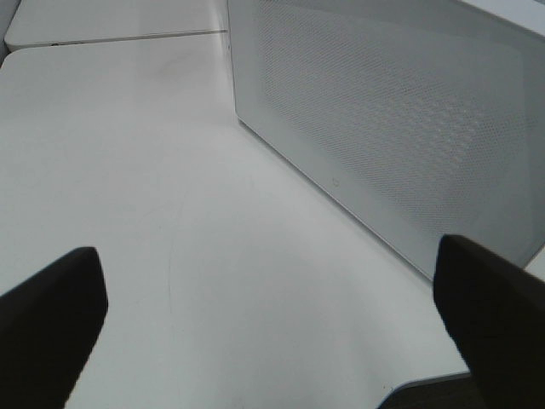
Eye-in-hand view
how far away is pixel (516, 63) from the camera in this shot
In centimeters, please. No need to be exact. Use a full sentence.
Seen from the camera, pixel (516, 63) lies at a depth of 23 centimeters.
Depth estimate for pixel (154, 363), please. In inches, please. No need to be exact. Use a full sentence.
Measured from the camera, pixel (154, 363) is 14 inches away.
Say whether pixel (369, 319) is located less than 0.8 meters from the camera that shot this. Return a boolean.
true
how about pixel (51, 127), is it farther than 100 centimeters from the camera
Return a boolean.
false
